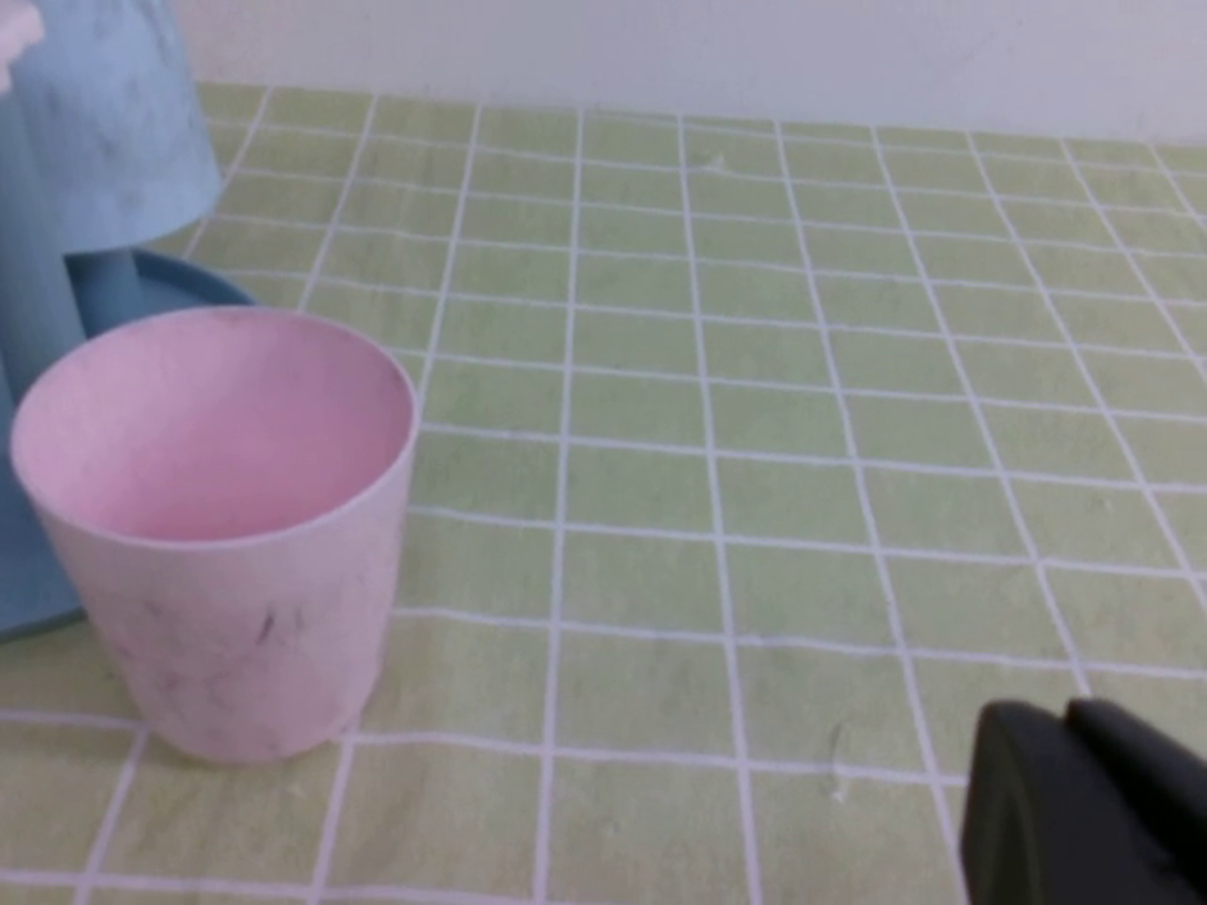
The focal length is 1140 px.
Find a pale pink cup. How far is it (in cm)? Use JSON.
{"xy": [212, 457], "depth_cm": 27.7}
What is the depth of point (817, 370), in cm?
41.8
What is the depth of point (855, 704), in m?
0.31
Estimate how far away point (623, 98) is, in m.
0.57
